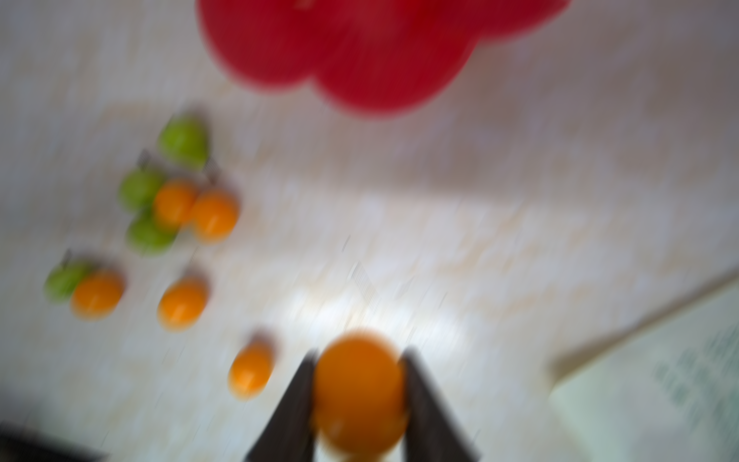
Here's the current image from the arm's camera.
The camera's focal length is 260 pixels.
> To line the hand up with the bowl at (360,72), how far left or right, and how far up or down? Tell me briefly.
0.1 in to the right and 3.6 in up, then it's aligned.
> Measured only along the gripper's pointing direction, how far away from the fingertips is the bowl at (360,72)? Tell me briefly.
Something like 4.4 in.
